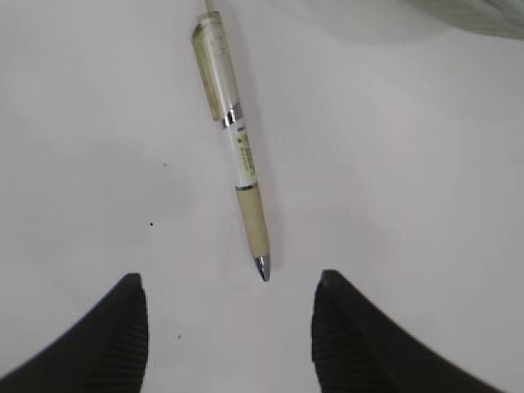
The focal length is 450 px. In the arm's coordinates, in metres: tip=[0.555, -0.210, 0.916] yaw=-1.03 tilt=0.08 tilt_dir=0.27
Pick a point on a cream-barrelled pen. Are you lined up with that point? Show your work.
Cream-barrelled pen: pixel (208, 38)
Spot straight below the gripper: (218, 161)
Offset right in the image: about -0.004 m
Offset up in the image: about 0.061 m
Image right, in the arm's axes = (cos(yaw), sin(yaw)) = (cos(-1.03), sin(-1.03)) = (0.515, -0.857)
Image up, in the arm's axes = (-sin(yaw), cos(yaw)) = (0.857, 0.515)
Move = offset right * image right + offset up * image up = -0.004 * (0.515, -0.857) + 0.061 * (0.857, 0.515) = (0.050, 0.035) m
New position = tip + move = (0.555, -0.210) + (0.050, 0.035) = (0.605, -0.175) m
Distance to move = sqrt(0.050^2 + 0.035^2) = 0.061 m
Lined up (within 0.02 m)? 0.061 >= 0.02, so no
